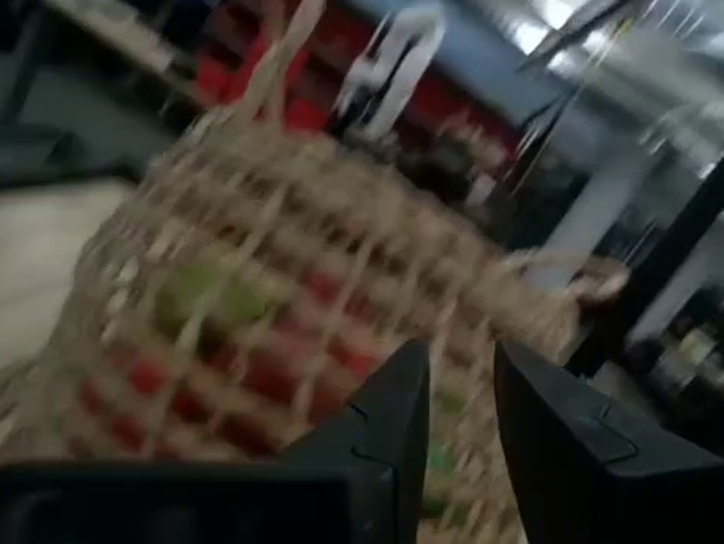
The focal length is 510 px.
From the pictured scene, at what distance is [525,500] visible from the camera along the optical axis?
0.268 feet

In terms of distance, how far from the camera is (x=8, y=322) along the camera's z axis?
0.41 meters

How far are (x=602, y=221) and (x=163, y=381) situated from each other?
3.97 m

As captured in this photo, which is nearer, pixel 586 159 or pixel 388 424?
pixel 388 424

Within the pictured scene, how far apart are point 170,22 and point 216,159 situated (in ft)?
12.91

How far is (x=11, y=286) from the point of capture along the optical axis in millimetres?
445

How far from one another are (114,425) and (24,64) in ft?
9.69

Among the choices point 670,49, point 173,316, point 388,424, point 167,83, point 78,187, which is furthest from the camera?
point 670,49

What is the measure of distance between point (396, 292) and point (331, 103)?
2.32 metres

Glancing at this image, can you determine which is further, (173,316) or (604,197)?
(604,197)

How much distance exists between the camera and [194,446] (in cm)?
21.3

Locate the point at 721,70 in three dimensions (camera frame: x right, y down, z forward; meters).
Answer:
(2.442, -1.373, 3.207)

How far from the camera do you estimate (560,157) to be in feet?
11.84

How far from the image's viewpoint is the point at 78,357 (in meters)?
0.24

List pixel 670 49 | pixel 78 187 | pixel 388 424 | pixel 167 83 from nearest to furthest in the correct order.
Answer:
pixel 388 424 → pixel 78 187 → pixel 167 83 → pixel 670 49

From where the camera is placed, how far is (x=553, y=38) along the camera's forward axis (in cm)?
336.9

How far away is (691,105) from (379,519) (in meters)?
4.18

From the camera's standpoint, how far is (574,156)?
359.4 cm

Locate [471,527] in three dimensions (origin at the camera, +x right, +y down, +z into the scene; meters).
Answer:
(0.051, 0.119, 0.234)

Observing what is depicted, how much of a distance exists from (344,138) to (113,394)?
2249 millimetres

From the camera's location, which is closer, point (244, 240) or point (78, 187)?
point (244, 240)

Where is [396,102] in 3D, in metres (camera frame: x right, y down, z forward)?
(0.159, -0.746, 2.255)

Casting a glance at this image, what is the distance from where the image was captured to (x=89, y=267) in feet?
0.83
